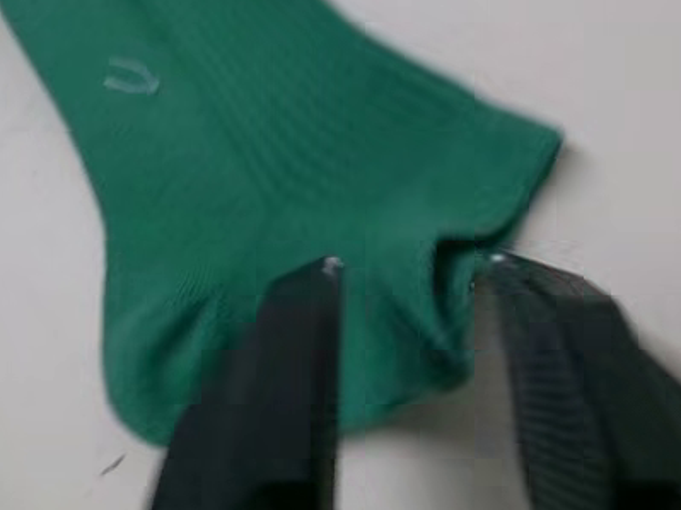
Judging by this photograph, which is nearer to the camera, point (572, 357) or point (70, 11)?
point (572, 357)

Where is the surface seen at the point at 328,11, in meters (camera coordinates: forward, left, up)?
(0.153, 0.003, 0.057)

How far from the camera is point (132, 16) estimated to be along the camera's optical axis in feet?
0.59

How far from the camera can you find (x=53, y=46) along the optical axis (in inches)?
7.29

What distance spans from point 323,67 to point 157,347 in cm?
7.0

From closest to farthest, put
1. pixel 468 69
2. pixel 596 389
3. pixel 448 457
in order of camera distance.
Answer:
pixel 596 389
pixel 448 457
pixel 468 69

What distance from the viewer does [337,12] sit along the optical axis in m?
0.15

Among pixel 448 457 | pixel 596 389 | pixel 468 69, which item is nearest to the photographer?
pixel 596 389

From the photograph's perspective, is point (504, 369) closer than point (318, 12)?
Yes

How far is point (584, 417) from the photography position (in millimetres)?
65

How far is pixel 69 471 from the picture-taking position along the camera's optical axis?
0.13 metres

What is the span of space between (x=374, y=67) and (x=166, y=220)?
0.185ft

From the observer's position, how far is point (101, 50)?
179 mm

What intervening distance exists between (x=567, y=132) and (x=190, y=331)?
0.08 metres

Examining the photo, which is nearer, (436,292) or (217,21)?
(436,292)

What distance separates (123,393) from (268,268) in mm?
36

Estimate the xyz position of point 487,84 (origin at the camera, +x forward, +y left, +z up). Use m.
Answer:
(0.128, -0.029, 0.033)

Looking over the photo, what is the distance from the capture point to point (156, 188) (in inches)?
6.02

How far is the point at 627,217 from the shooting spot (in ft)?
0.36

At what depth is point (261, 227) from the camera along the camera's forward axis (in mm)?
138

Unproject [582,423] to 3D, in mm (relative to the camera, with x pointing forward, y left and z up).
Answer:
(66, -24, -17)

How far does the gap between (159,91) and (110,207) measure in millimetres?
32

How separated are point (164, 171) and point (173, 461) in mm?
100
